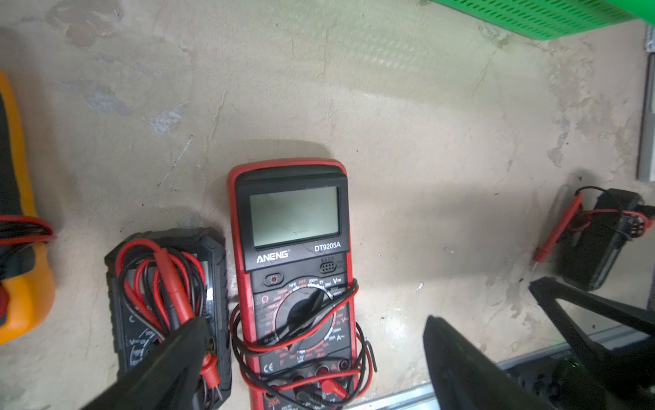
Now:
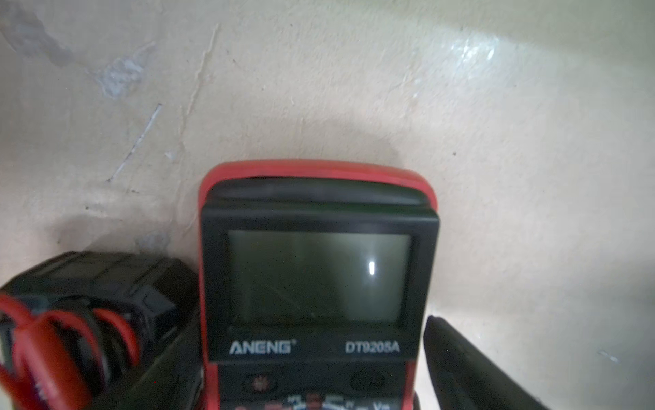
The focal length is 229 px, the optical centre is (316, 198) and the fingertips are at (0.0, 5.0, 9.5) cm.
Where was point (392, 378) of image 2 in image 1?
[340, 263]
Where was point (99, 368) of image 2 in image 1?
[188, 285]
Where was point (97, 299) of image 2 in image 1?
[177, 247]
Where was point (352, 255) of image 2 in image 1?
[311, 200]
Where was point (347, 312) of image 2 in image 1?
[312, 231]
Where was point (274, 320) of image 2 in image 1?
[277, 241]
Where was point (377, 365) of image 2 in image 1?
[332, 257]
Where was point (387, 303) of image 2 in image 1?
[331, 224]
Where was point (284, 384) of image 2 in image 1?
[286, 277]
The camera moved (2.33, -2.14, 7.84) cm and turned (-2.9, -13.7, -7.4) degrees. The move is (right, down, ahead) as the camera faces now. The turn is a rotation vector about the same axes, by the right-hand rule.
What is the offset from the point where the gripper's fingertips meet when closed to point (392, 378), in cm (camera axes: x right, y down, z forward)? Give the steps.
Match in image 1: (340, 263)
Lens distortion: small
Corrected for the turn = (340, 263) rotated by (2.9, 13.7, 7.4) degrees = (389, 260)
Disparity in y = 260 − 378 = -118 px
Pixels from centre = 260 − 198 = 62 px
Depth = (focal length × move down − pixels from centre × move ahead) / disparity = (229 × (-2.14) − 62 × 7.84) / (-118) = (-490.06 − 486.08) / (-118) = -976.14 / (-118) = 8.3 cm
Right of the camera ≈ 2.8 cm
Down from the camera ≈ 6.1 cm
Offset = (right, down, depth) − fingertips = (2.8, 6.1, 8.3) − (0.0, 5.0, 9.5) = (2.8, 1.1, -1.2) cm
If I closed now, would that point be between the fingertips? maybe
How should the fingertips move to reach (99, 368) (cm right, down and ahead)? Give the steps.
Match in image 1: (188, 285)
Lens distortion: small
Corrected for the turn = (188, 285) rotated by (2.9, 13.7, 7.4) degrees = (246, 252)
Disparity in x = 246 − 99 = 147 px
Pixels from centre = 246 − 316 = -70 px
Depth = (focal length × move right − pixels from centre × move ahead) / disparity = (229 × 2.33 − (-70) × 7.84) / 147 = (533.57 − (-548.8)) / 147 = 1082.37 / 147 = 7.4 cm
Right of the camera ≈ -7.0 cm
Down from the camera ≈ 5.1 cm
Offset = (right, down, depth) − fingertips = (-7.0, 5.1, 7.4) − (0.0, 5.0, 9.5) = (-7.0, 0.1, -2.1) cm
If I closed now, would that point be between the fingertips? no
